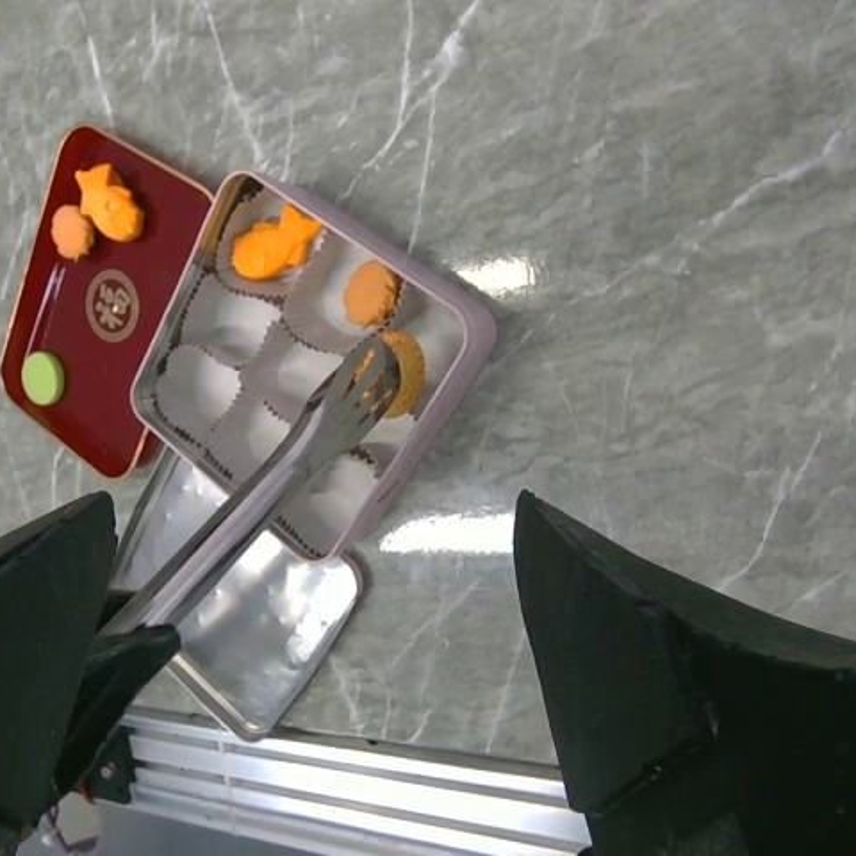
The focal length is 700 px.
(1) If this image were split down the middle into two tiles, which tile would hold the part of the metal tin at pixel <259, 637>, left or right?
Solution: left
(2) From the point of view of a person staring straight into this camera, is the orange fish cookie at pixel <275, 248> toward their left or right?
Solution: right
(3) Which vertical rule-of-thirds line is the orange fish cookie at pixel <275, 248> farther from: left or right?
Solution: right
